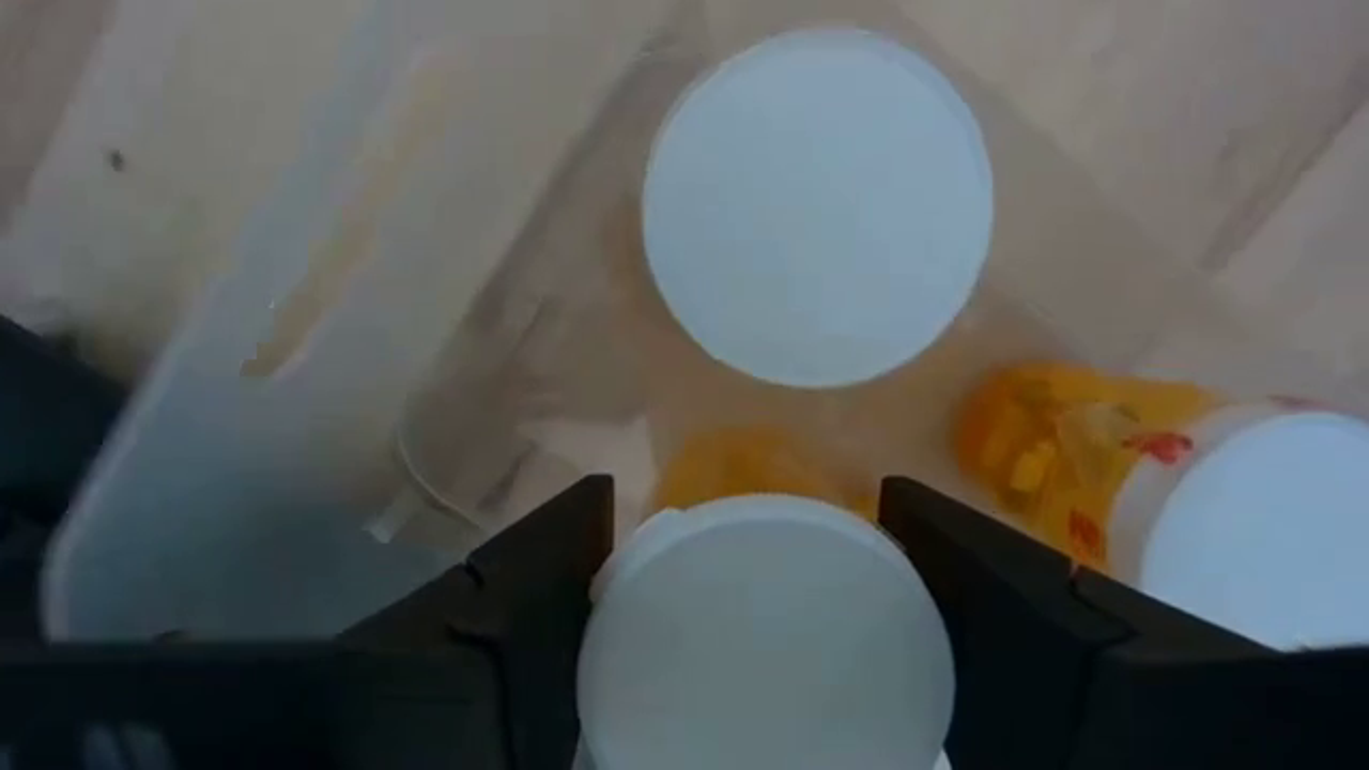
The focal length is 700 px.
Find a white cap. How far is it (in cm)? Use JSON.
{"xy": [762, 629], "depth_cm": 7.7}
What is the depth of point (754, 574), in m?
0.077
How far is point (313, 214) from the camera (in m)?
0.152
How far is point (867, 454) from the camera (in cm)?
17.1
